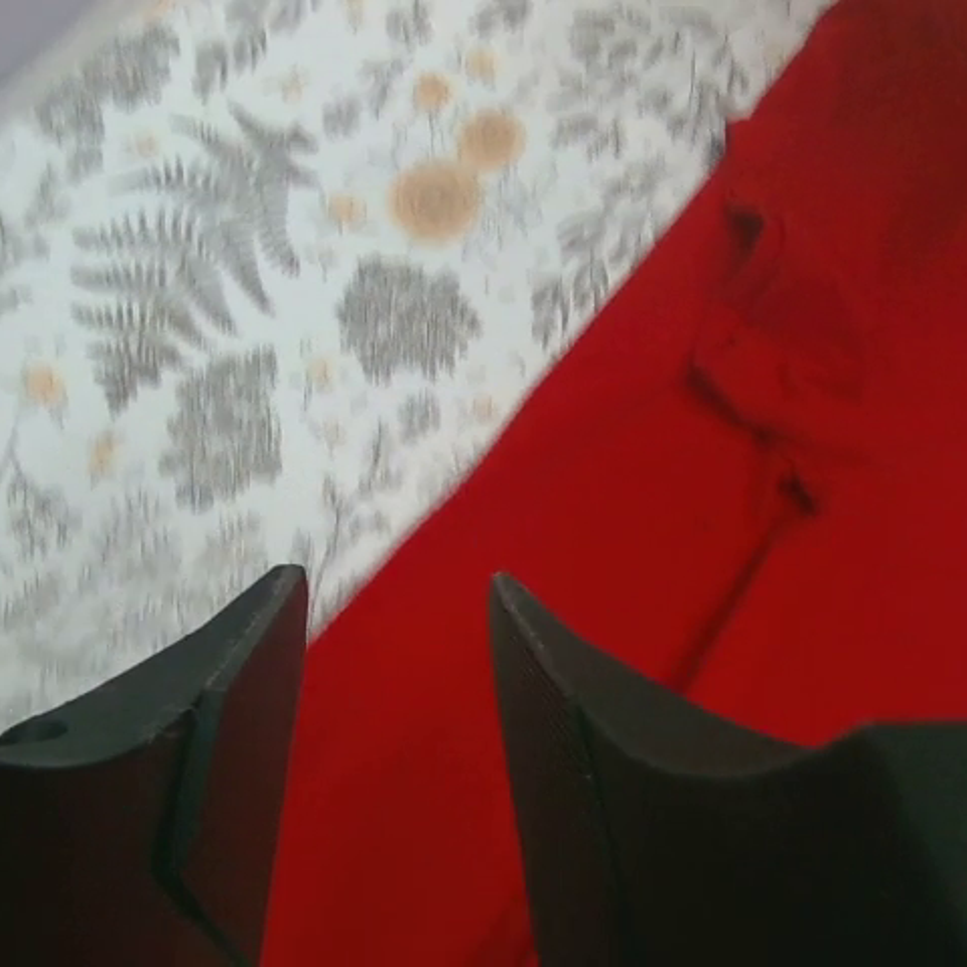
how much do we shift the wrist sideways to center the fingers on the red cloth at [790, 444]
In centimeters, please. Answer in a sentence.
In the left-right direction, the red cloth at [790, 444] is displaced from the claw by 15.8 centimeters right.

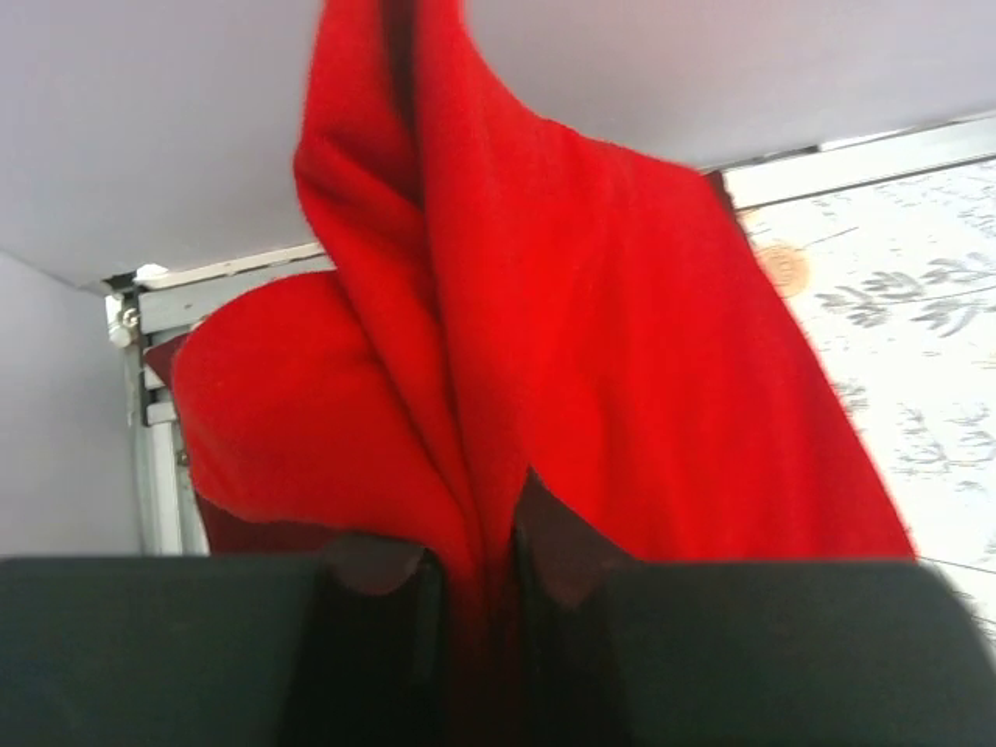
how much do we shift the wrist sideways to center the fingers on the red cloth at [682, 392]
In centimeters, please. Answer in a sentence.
In the left-right direction, the red cloth at [682, 392] is displaced from the claw by 7.4 centimeters right.

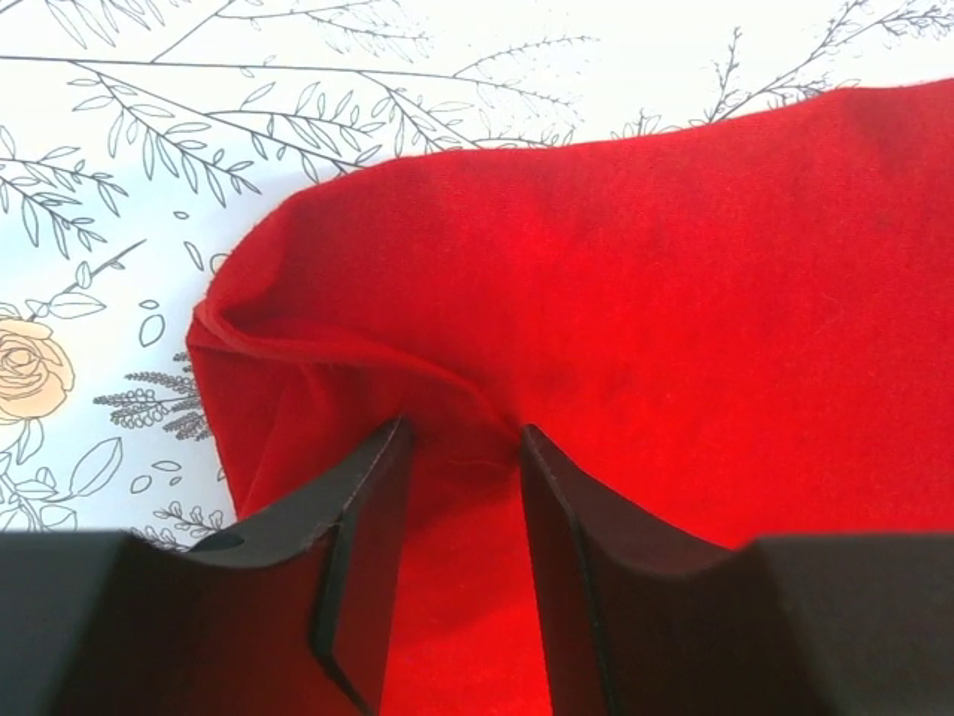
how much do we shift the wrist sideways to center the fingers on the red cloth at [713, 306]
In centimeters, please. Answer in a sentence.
In the left-right direction, the red cloth at [713, 306] is displaced from the claw by 6.4 centimeters right.

